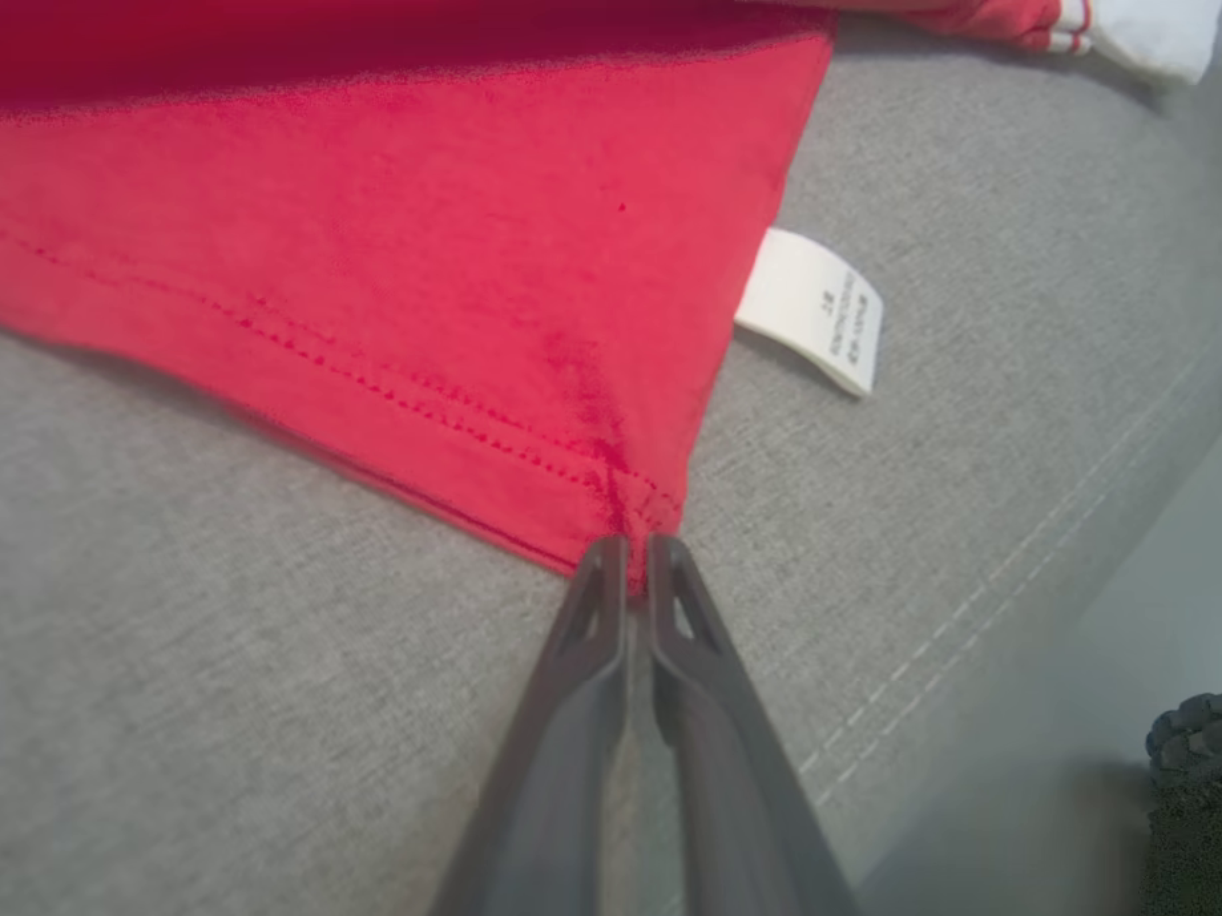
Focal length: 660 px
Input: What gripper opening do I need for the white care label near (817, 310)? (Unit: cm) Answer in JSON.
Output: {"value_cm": 2.9}
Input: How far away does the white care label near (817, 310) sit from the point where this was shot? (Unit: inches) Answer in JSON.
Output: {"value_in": 5.0}
